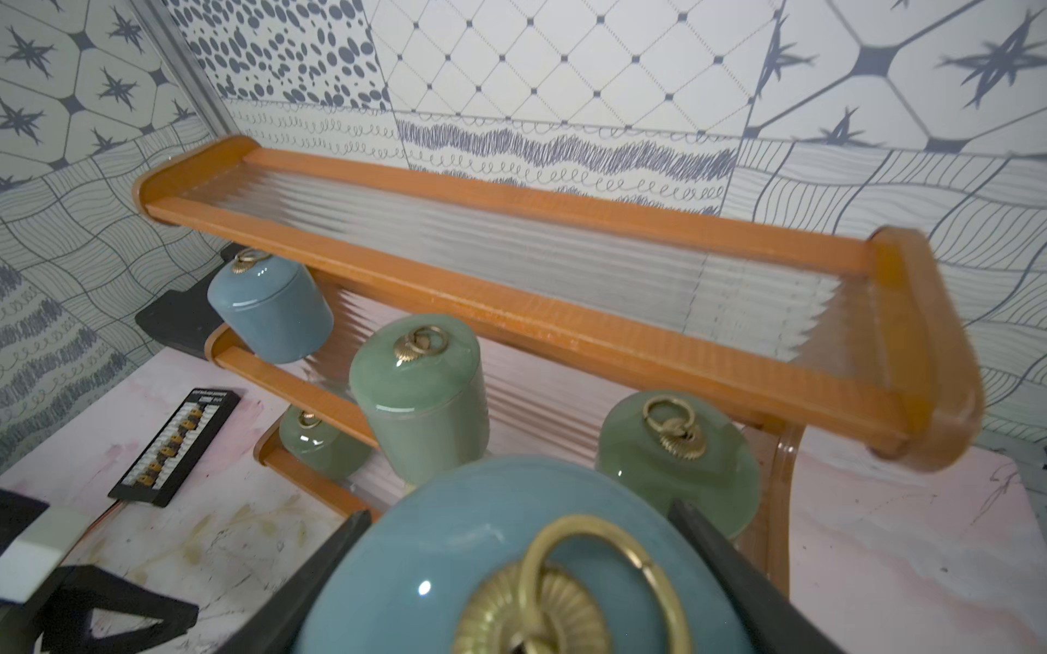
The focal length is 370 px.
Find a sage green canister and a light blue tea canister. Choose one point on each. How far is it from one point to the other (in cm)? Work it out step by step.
Sage green canister: at (416, 375), depth ≈ 20.9 cm
Light blue tea canister: at (263, 294), depth ≈ 30.2 cm
Difference across the image ≈ 16.0 cm
Depth difference = 30.2 − 20.9 = 9.3 cm
Distance = √(difference across the image² + depth difference²) = √(16.0² + 9.3²) = 18.5 cm
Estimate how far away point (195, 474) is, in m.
0.46
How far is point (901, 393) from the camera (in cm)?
12.6
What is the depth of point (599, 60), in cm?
34.4
